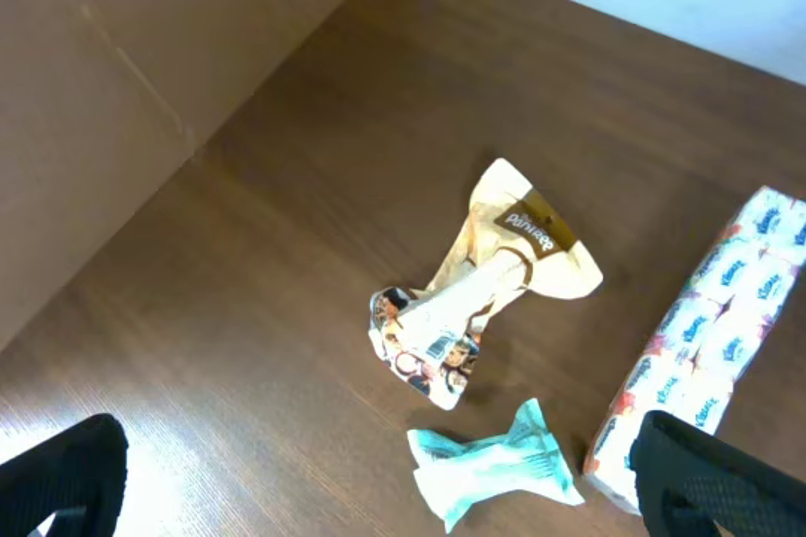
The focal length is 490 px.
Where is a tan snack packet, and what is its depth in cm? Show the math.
Position in the image: (518, 252)
Opposite edges: (395, 374), (555, 213)
Span in pixels = sqrt((555 - 395)^2 + (374 - 213)^2) = 227 px
Physical span ≈ 20.9 cm
Distance = focal length * physical span / span in pixels = 490 * 20.9 / 227 = 45.1 cm
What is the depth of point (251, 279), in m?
0.513
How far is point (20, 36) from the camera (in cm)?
39.2
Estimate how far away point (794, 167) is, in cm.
46.2
